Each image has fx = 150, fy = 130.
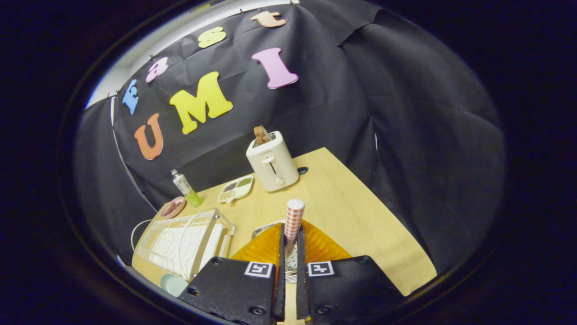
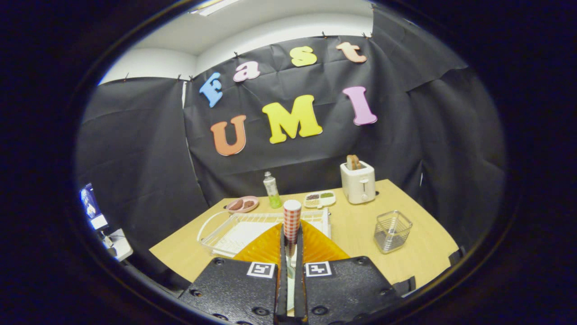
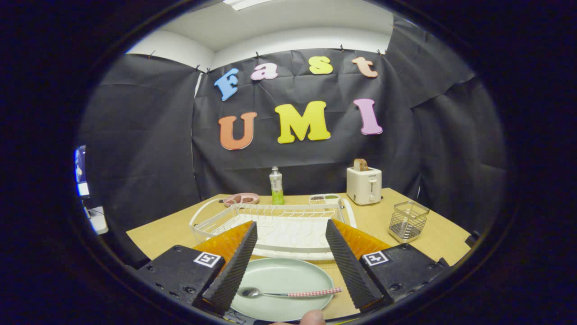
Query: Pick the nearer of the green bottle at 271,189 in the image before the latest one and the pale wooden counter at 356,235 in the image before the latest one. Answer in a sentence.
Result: The nearer one is the pale wooden counter.
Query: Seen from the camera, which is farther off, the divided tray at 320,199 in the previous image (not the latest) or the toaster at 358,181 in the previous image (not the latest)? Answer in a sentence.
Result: The divided tray is further.
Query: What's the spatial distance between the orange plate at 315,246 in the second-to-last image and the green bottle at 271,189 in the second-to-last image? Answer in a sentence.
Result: I get 635 mm.
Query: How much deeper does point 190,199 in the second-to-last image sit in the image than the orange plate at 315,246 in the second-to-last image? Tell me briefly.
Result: Estimated 831 mm.
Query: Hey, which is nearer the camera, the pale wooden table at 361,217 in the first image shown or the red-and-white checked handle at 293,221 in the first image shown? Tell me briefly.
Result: Looks like the red-and-white checked handle.
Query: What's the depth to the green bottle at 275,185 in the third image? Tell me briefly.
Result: Roughly 681 mm.
